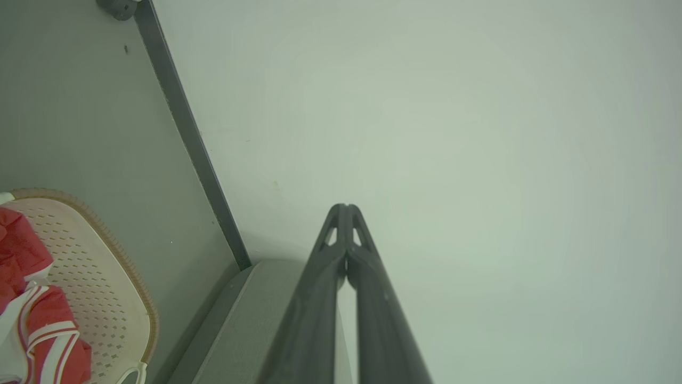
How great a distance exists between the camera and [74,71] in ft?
1.298

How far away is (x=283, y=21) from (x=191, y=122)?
12.37 inches

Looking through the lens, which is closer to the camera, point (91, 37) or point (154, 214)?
point (91, 37)

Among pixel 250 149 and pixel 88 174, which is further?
pixel 250 149

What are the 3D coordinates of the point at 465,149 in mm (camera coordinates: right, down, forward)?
(260, -116, 540)

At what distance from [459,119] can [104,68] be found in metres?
0.676

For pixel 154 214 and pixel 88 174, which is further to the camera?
pixel 154 214

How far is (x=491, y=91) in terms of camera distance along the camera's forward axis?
48.1 centimetres

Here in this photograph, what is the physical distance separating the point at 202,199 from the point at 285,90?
15.30 inches

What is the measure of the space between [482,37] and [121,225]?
2.433 feet

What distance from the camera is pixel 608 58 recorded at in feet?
1.383

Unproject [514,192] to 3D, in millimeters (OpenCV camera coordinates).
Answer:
(372, -27, 549)

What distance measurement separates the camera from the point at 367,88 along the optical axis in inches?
20.25

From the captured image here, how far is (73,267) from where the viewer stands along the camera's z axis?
1.050 feet

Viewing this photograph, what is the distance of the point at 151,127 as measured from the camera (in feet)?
1.811

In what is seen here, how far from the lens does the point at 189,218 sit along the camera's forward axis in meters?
0.659

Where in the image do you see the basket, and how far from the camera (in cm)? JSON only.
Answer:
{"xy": [106, 298], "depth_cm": 34.7}

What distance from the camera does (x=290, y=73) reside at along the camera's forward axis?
0.518 meters
